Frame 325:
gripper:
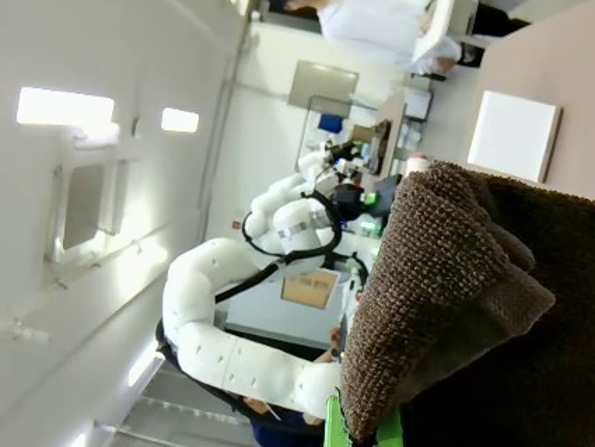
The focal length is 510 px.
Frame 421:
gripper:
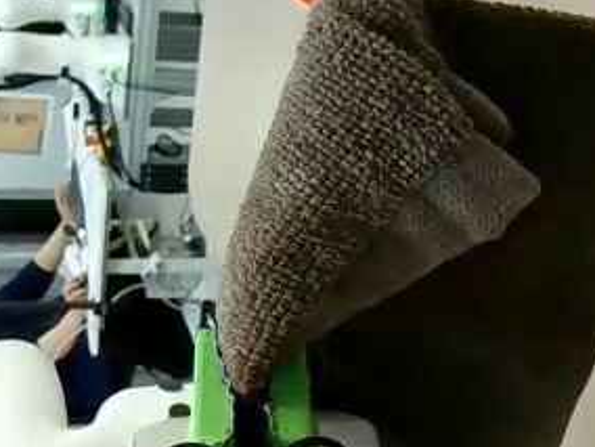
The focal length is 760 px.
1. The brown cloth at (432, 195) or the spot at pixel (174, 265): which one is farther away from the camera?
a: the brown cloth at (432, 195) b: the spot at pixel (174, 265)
b: the spot at pixel (174, 265)
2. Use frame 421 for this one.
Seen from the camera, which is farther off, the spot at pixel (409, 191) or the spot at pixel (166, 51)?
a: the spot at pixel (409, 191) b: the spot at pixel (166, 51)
b: the spot at pixel (166, 51)
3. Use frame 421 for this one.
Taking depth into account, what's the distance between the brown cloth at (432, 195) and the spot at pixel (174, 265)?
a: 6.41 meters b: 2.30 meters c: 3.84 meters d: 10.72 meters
b: 2.30 meters
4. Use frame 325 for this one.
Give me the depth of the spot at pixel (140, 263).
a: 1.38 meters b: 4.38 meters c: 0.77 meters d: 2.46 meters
b: 4.38 meters
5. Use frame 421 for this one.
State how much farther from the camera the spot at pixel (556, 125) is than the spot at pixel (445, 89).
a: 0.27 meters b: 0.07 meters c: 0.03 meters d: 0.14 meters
c: 0.03 meters
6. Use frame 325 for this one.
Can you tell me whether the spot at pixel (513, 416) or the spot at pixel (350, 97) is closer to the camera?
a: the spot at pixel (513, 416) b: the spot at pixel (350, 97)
a: the spot at pixel (513, 416)
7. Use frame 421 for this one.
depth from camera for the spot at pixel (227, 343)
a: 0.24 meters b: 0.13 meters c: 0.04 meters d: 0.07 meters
b: 0.13 meters
